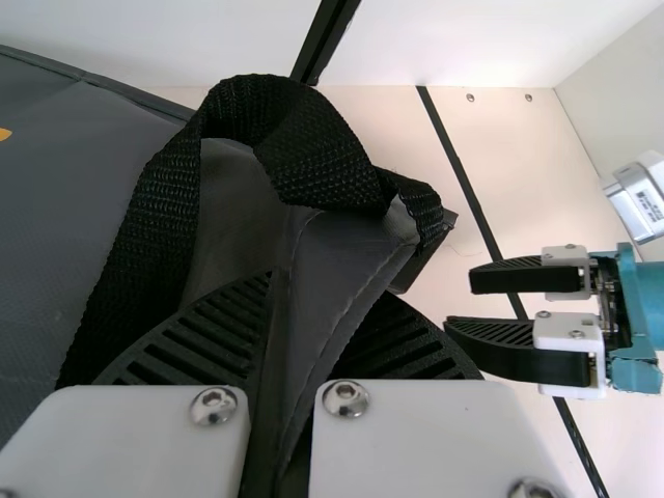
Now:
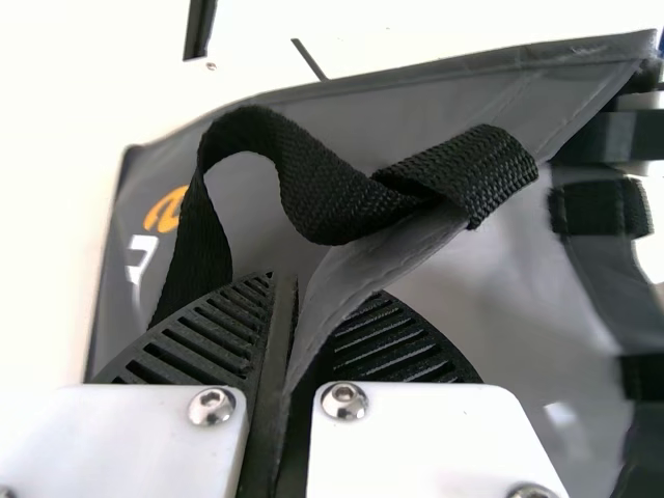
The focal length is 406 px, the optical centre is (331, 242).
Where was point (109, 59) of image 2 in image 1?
[201, 59]
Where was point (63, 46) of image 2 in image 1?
[150, 31]
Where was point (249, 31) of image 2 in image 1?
[376, 62]
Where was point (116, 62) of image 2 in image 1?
[209, 65]
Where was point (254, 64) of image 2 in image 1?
[370, 102]
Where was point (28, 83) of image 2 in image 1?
[98, 67]
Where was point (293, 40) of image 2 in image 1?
[421, 84]
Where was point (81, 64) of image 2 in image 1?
[166, 58]
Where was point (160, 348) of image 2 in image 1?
on the gripper
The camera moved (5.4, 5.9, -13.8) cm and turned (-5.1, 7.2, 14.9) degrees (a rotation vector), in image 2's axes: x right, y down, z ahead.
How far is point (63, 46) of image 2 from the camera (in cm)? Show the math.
Match in image 1: (150, 31)
Lens distortion: small
Corrected for the turn = (150, 31) rotated by (5.1, -7.2, -14.9) degrees = (13, 33)
Disparity in x = 13 - 63 = -50 px
Pixels from centre = 13 - 331 = -318 px
Depth = (focal length * move right - pixels from centre * move ahead) / disparity = (406 * 5.4 - (-318) * (-13.8)) / (-50) = (2192.4 - 4388.4) / (-50) = -2196 / (-50) = 43.9 cm
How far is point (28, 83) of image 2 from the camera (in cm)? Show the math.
Match in image 1: (98, 67)
Lens distortion: small
Corrected for the turn = (98, 67) rotated by (5.1, -7.2, -14.9) degrees = (-35, 87)
Disparity in x = -35 - 28 = -63 px
Pixels from centre = -35 - 331 = -366 px
Depth = (focal length * move right - pixels from centre * move ahead) / disparity = (406 * 5.4 - (-366) * (-13.8)) / (-63) = (2192.4 - 5050.8) / (-63) = -2858.4 / (-63) = 45.4 cm
